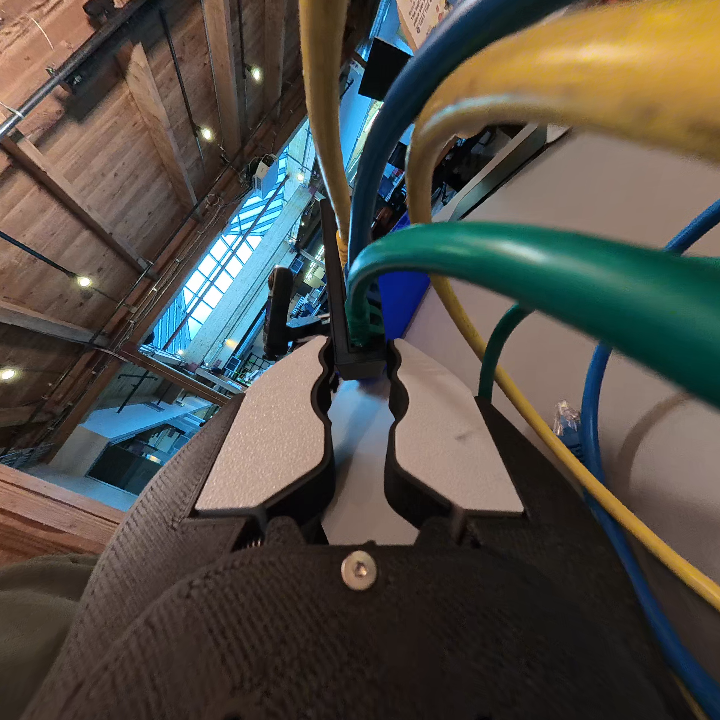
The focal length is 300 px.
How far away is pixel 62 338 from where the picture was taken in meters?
4.06

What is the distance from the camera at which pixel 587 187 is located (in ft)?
0.92

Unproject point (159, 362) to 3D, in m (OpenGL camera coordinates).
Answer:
(-3.276, -0.046, -4.947)

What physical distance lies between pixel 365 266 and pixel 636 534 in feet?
0.45

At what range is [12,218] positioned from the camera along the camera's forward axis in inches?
105.76

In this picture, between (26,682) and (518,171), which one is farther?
(518,171)

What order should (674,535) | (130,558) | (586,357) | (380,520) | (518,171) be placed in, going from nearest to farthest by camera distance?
(130,558)
(674,535)
(586,357)
(380,520)
(518,171)

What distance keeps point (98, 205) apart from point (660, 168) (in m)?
4.83

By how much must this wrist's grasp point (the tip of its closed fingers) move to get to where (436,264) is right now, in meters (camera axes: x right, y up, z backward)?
(0.012, 0.007, 0.098)

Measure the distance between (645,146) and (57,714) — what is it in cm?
39.9

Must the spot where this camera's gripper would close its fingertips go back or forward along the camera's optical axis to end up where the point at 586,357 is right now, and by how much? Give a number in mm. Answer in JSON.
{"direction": "forward", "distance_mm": 39}

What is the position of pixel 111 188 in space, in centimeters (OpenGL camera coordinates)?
(-286.9, 197.8, -348.3)

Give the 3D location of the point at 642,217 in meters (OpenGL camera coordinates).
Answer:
(0.192, 0.097, -0.206)

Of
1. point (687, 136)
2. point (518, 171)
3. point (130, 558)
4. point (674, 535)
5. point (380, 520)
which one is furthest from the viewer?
point (518, 171)

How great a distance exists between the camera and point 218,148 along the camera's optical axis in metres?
4.90

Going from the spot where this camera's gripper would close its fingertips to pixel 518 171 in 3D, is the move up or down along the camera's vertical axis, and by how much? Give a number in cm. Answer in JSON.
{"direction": "up", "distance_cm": 28.9}

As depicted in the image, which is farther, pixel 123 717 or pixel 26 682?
pixel 26 682

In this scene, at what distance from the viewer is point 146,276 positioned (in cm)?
480.2

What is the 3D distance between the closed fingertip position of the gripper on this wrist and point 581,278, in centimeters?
11.7

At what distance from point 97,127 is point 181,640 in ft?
14.64

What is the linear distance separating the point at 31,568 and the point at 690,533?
0.45 metres

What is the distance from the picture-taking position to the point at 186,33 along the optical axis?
10.545 ft

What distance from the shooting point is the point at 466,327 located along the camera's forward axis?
12.1 cm

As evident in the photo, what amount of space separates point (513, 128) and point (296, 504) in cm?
216.0

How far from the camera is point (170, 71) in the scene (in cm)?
331.1

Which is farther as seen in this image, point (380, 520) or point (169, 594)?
point (380, 520)

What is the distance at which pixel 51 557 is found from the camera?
292 millimetres
